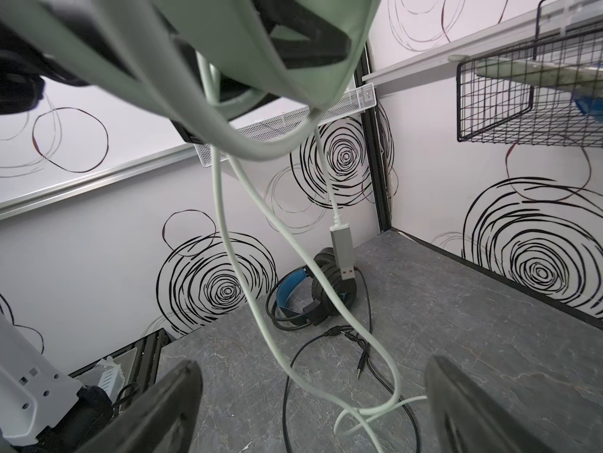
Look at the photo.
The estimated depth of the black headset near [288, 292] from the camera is 64.4 cm.
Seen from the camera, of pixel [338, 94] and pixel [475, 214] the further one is pixel [475, 214].
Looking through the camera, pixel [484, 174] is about 51.2 cm away.
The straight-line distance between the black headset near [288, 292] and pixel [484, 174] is 50.7 cm.
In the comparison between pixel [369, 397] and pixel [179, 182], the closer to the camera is pixel [369, 397].
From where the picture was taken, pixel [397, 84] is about 63.8 cm away.
